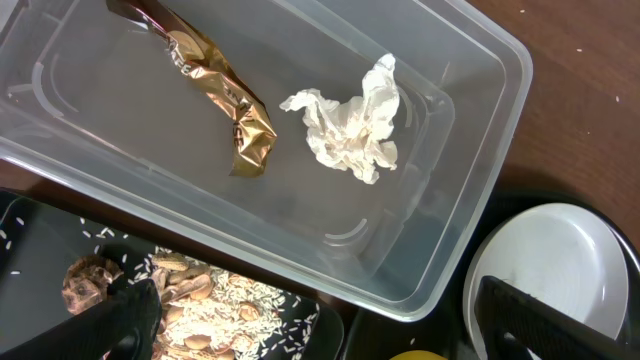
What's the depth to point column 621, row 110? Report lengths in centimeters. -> 36.0 centimeters.
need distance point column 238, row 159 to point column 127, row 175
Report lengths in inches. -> 3.2 inches.
